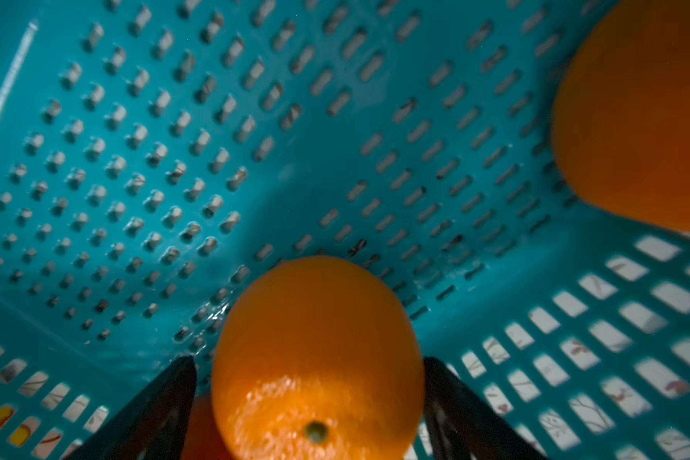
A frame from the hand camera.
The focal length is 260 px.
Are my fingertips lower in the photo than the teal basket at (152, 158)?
Yes.
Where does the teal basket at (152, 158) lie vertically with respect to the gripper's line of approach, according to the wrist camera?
You need 6.5 centimeters up.
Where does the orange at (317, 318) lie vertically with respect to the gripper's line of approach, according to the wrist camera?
You need 3.0 centimeters up.
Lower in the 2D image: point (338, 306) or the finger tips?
In the 2D image, the finger tips appear lower than point (338, 306).
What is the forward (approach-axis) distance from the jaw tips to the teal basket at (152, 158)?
Estimated 3.5 centimeters.
